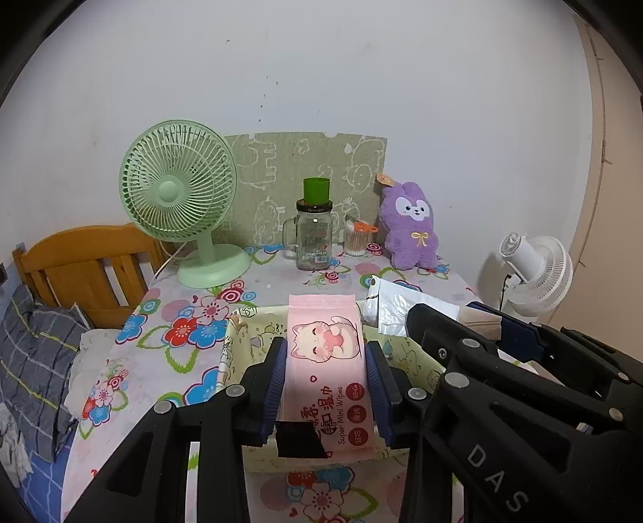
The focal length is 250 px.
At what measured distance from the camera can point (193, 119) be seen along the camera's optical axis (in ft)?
1.379

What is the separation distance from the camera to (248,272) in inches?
19.98

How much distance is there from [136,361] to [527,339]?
0.443 m

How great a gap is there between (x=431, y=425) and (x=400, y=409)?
0.051 feet

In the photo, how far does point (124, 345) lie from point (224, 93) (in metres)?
0.548

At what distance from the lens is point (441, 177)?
580 mm

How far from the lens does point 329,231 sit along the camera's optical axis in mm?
478

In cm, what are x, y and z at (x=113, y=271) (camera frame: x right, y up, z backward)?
(-65.5, 2.9, -56.1)

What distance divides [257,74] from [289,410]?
0.607 metres

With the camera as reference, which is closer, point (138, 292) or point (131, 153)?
point (131, 153)

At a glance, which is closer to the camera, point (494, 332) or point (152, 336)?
point (494, 332)

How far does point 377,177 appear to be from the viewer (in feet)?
1.816

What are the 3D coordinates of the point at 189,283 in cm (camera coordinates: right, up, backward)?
(-27.7, -0.4, -45.4)

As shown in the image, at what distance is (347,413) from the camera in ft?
0.317

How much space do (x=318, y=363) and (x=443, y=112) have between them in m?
0.678

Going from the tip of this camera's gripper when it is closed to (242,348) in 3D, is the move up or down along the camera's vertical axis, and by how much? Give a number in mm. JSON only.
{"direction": "down", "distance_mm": 38}

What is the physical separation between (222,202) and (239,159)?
0.203 metres

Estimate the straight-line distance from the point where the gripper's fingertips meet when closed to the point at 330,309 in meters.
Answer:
0.020

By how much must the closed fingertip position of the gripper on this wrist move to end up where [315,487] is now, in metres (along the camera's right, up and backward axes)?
(-0.008, -0.166, -0.048)

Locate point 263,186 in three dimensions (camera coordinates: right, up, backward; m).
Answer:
(-0.143, 0.224, -0.545)

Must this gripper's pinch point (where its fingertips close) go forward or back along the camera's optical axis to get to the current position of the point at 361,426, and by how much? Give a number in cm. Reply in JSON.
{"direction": "back", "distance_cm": 3.7}

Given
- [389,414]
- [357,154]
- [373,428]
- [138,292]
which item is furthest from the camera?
[138,292]

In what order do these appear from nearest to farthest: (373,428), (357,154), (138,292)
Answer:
1. (373,428)
2. (357,154)
3. (138,292)

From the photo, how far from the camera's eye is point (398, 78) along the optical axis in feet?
1.398

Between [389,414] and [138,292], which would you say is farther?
[138,292]

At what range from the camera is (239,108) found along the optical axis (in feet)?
1.414

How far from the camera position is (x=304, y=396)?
0.335 ft
